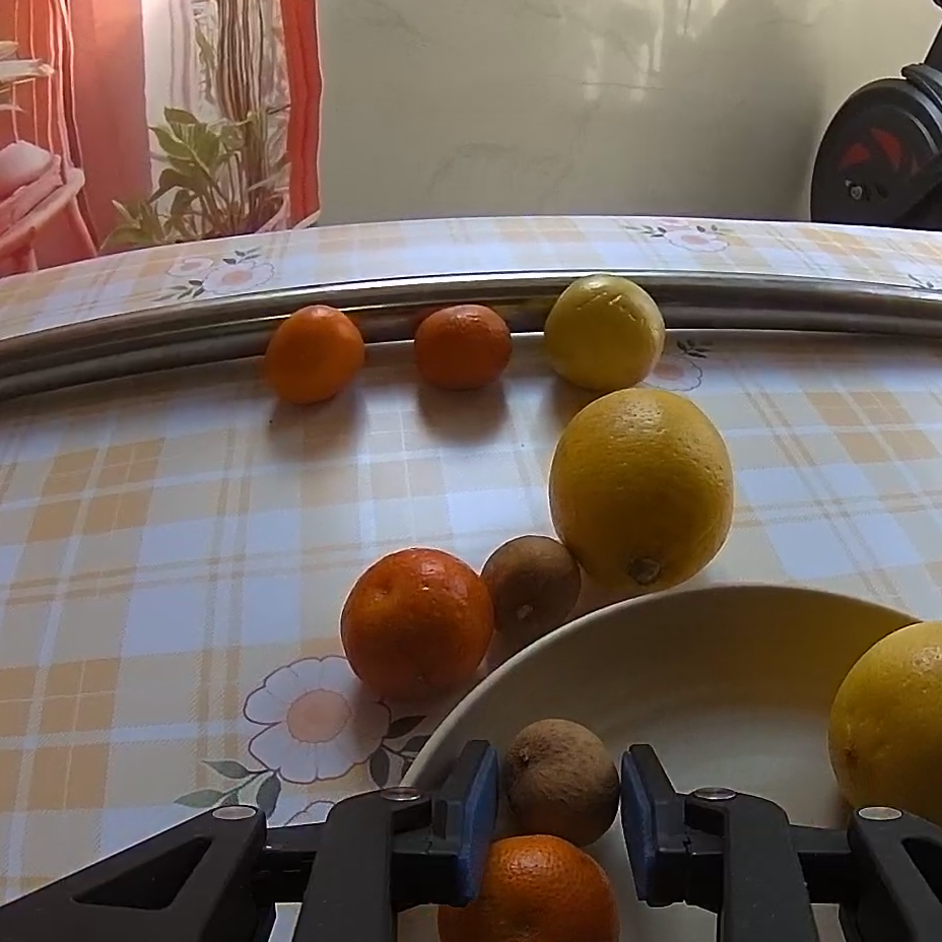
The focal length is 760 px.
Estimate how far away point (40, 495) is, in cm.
23.4
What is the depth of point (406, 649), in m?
0.179
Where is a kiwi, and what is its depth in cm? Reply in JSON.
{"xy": [559, 781], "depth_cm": 13.9}
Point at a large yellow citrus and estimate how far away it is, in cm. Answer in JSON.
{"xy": [638, 464], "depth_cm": 19.8}
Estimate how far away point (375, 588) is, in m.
0.184
